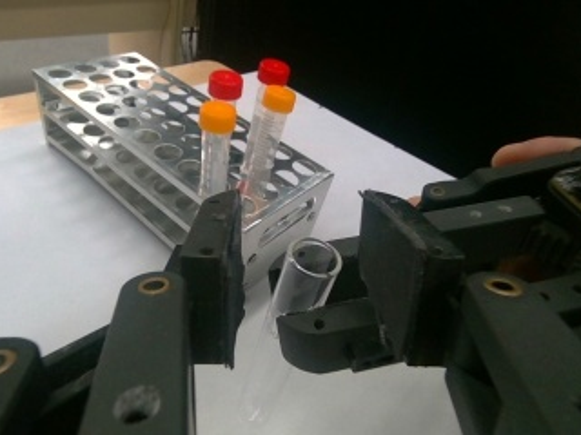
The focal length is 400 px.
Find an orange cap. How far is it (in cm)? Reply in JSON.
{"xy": [216, 111], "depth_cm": 21.5}
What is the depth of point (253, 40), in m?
1.424
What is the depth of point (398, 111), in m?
1.079
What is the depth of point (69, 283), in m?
0.264
